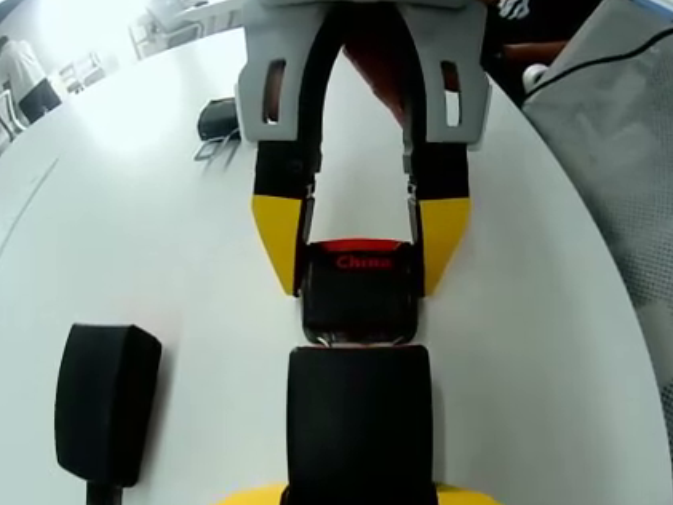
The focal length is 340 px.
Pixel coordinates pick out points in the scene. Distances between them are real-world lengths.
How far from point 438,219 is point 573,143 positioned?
0.210m

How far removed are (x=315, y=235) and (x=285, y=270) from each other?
1.94 inches

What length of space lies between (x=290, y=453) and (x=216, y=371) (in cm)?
6.6

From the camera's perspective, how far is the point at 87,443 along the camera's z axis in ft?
0.335

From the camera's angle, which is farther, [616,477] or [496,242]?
[496,242]

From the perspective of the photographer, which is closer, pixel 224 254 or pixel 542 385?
pixel 542 385

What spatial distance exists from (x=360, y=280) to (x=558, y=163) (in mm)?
215

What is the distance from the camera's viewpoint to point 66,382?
0.116 metres

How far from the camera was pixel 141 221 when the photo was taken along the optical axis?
0.715ft

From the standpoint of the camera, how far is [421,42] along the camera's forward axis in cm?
10.8

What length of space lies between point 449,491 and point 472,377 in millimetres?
64

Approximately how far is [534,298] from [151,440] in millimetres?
209

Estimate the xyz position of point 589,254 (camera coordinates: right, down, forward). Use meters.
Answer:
(0.161, -0.008, 0.175)

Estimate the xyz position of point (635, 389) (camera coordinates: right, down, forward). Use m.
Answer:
(0.163, 0.063, 0.119)

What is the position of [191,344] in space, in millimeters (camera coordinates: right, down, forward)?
(-74, 43, 155)

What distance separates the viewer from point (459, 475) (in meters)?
0.109

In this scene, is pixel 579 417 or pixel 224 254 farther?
pixel 224 254

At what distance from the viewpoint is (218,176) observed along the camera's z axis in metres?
0.236

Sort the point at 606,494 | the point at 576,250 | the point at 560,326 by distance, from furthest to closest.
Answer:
the point at 576,250
the point at 560,326
the point at 606,494

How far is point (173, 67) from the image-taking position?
1.514 ft

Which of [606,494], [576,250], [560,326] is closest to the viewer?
[606,494]

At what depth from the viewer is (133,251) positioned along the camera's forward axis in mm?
200

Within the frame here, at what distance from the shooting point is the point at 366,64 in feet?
0.465
